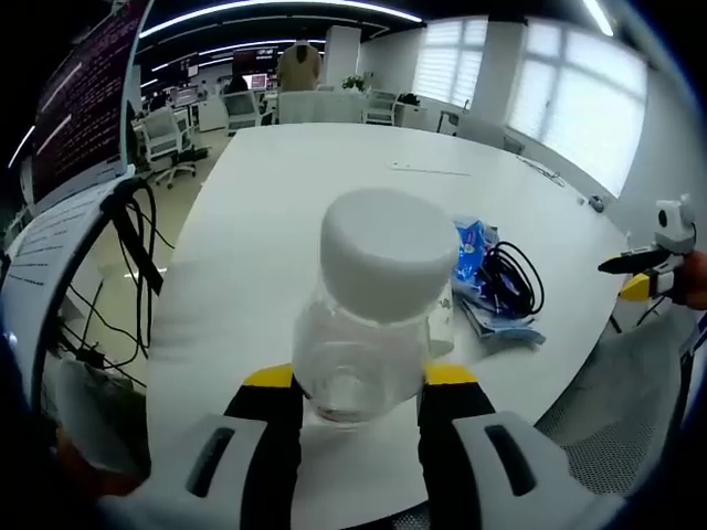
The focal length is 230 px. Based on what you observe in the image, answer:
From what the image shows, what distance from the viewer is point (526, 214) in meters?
0.504

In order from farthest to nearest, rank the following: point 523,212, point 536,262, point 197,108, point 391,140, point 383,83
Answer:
point 383,83
point 197,108
point 391,140
point 523,212
point 536,262

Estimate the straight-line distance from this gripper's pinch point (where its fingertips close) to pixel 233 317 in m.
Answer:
0.154

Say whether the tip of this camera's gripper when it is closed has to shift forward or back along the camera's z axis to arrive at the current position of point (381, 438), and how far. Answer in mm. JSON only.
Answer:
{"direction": "forward", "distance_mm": 24}

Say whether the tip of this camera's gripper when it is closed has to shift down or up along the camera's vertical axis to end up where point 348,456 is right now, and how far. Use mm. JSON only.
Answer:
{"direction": "down", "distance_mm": 99}

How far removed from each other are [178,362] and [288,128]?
92.1 cm

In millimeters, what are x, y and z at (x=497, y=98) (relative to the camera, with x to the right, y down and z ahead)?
(1777, -2136, 2054)

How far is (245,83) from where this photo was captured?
1.810 metres

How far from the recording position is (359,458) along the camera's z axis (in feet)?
0.440

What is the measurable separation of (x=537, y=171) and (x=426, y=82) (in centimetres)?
344.8

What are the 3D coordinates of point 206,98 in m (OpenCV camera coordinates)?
(-3.342, -3.571, 3.237)

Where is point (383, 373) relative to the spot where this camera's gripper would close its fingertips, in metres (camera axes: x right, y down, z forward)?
(0.011, -0.012, -0.049)

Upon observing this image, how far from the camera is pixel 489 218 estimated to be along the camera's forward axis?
1.444 feet

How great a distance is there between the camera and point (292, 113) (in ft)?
3.051

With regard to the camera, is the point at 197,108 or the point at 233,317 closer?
the point at 233,317

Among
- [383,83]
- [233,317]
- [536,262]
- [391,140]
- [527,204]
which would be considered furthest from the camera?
[383,83]

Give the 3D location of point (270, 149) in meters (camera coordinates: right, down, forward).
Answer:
(-0.264, -0.334, 0.588)

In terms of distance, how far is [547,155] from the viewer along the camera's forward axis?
177.9cm

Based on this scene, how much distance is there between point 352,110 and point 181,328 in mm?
1241

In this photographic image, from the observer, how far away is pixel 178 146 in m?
1.690

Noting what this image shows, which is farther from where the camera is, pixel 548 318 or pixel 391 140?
pixel 391 140

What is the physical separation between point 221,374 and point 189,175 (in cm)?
305.7

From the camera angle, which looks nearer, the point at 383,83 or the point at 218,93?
the point at 218,93

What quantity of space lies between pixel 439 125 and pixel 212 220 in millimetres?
3527

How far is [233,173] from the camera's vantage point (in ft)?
1.482

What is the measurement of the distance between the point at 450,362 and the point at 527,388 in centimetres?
10.7

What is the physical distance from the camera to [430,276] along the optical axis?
0.157 ft
